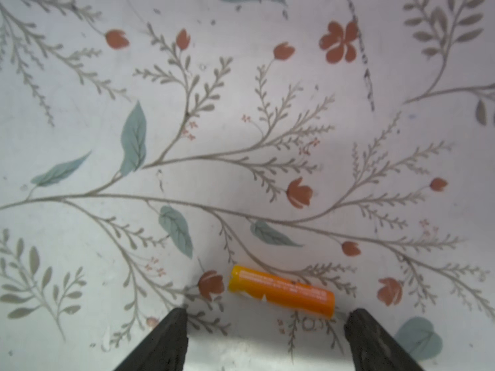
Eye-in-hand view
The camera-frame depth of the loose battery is 3.7 inches.
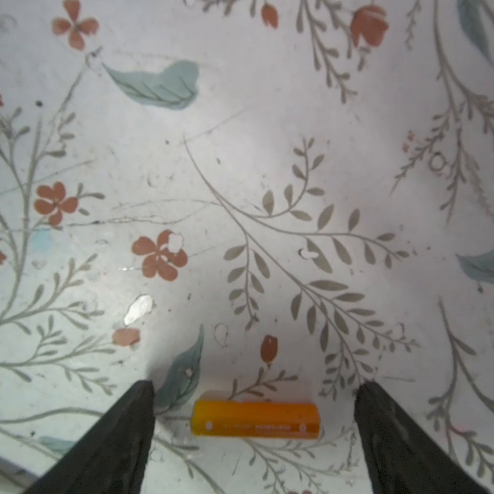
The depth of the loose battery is 3.7 inches.
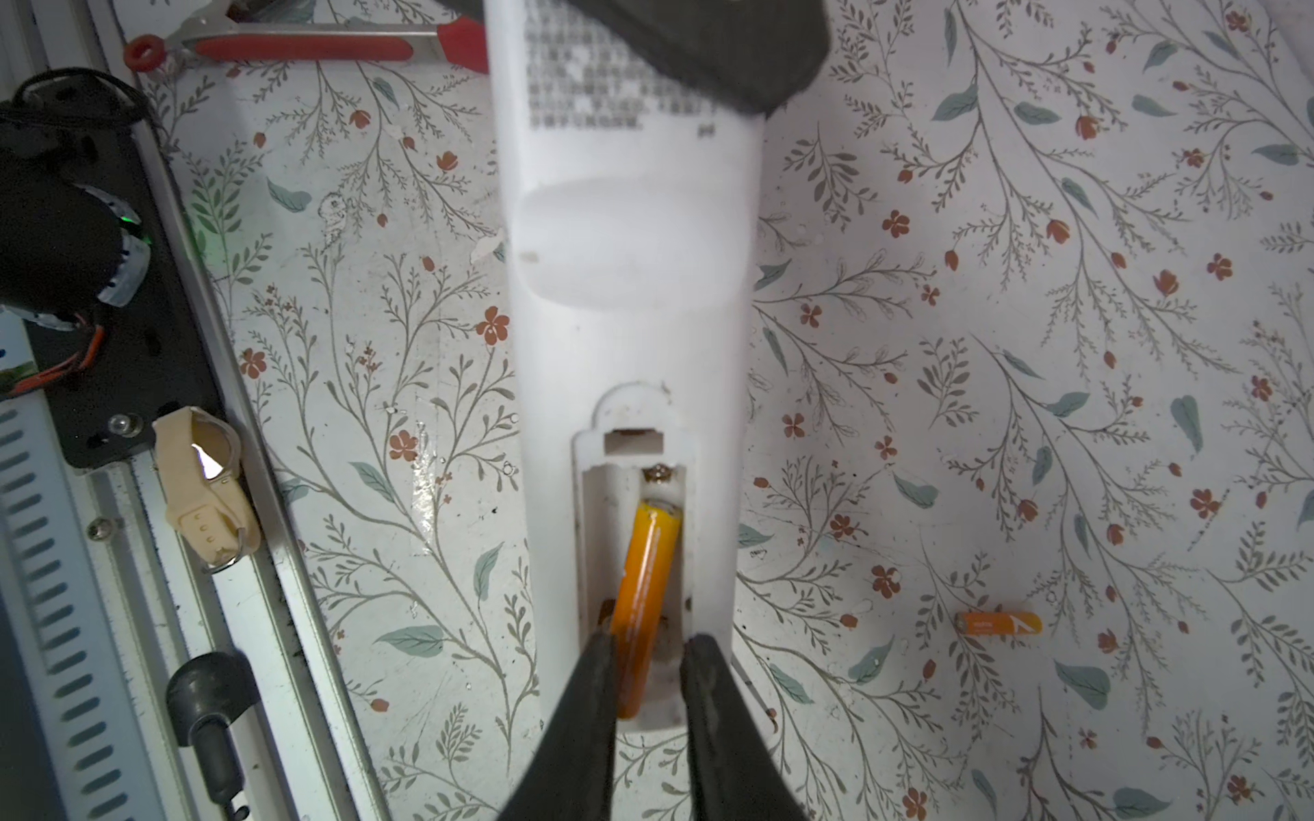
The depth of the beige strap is 8.3 inches.
